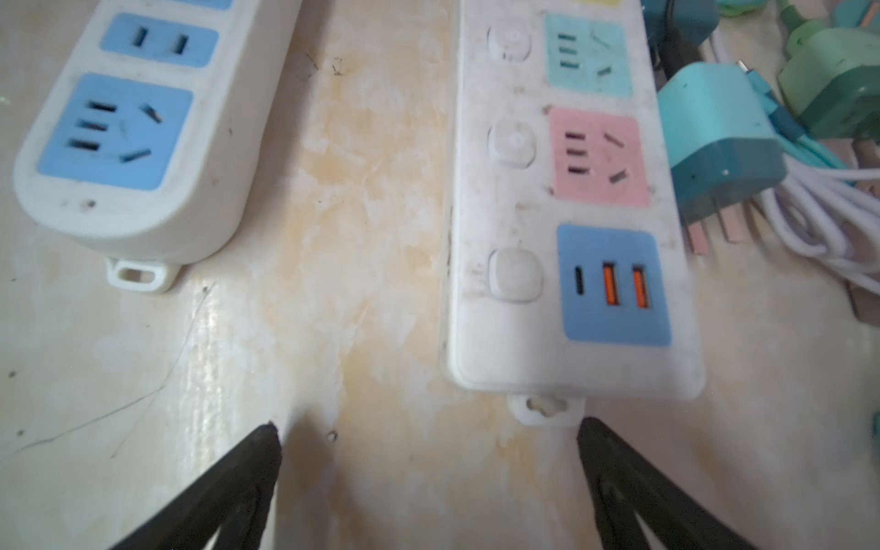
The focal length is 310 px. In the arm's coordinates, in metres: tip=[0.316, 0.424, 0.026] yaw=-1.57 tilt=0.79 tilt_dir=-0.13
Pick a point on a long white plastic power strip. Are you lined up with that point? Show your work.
Long white plastic power strip: pixel (504, 333)
Spot straight below the gripper: (419, 429)
Gap right in the picture ≈ 0.019 m
Gap up in the picture ≈ 0.027 m
Picture right, in the arm's axes = (cos(yaw), sin(yaw)) = (cos(-1.57), sin(-1.57)) = (0.001, -1.000)
Picture up, in the arm's axes = (-sin(yaw), cos(yaw)) = (1.000, 0.001)
Move = gap right × picture right + gap up × picture up = 0.019 × (0.001, -1.000) + 0.027 × (1.000, 0.001) = (0.027, -0.019) m
Goal = tip + move = (0.316, 0.424) + (0.027, -0.019) = (0.343, 0.405) m
Distance to move = √(0.027² + (-0.019)²) = 0.033 m
Lined up (within 0.02 m)? 0.033 ≥ 0.02, so no
